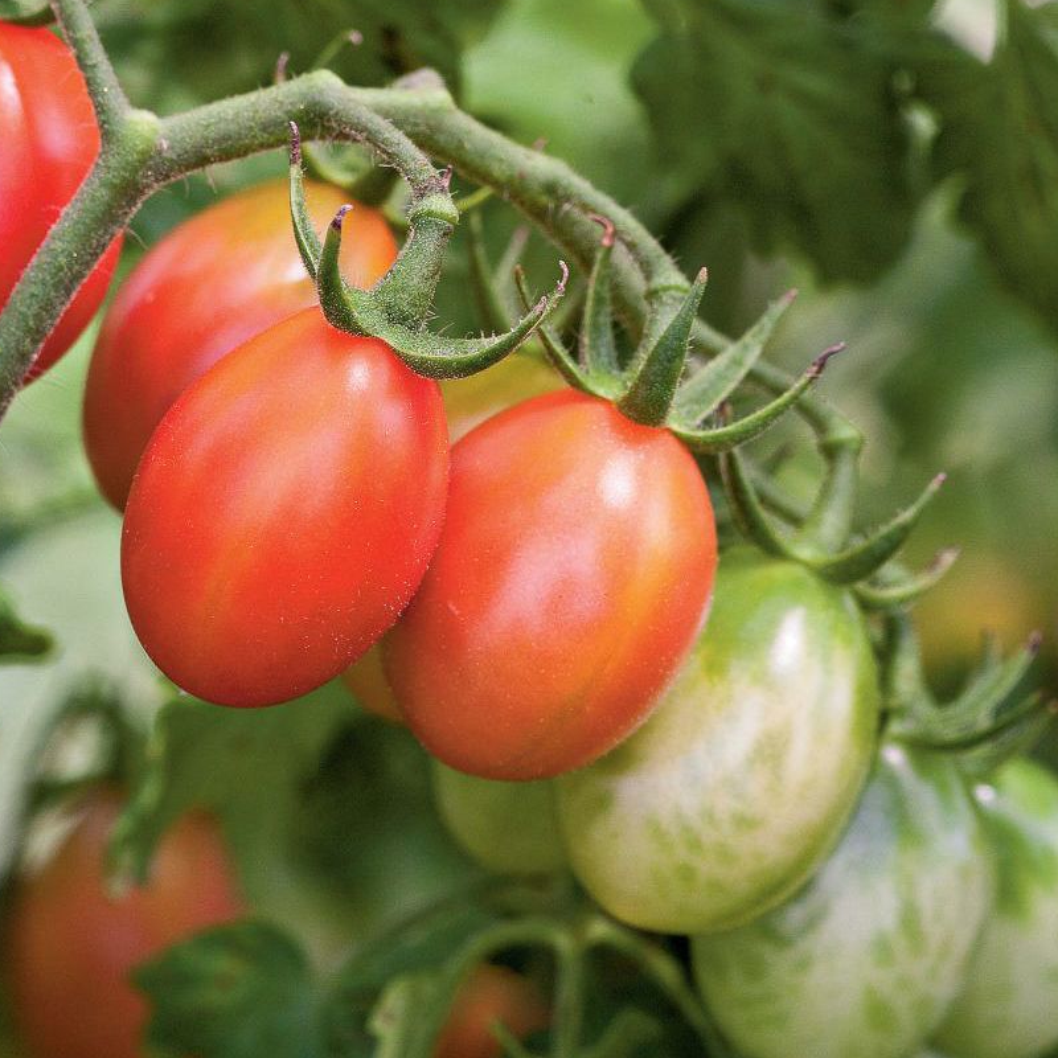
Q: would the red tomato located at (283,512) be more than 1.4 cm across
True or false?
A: true
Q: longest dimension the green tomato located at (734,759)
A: roughly 4.5 cm
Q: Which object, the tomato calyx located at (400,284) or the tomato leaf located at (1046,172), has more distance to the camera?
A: the tomato leaf
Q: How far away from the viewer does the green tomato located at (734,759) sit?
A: roughly 31.1 cm
